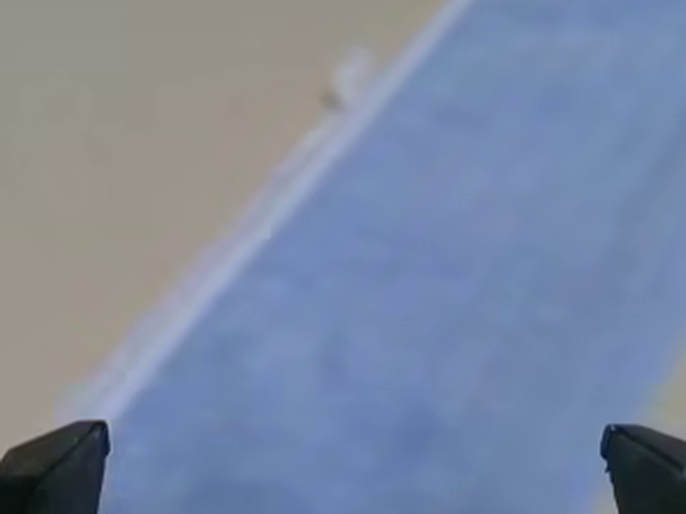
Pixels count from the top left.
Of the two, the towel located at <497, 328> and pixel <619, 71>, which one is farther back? Pixel <619, 71>.
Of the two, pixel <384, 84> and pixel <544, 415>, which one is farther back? Pixel <384, 84>.
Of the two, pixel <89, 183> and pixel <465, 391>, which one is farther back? Pixel <89, 183>.
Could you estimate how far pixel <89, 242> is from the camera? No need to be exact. 209 millimetres.
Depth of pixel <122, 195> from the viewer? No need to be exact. 219 millimetres.
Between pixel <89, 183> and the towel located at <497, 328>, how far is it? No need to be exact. 107 millimetres.
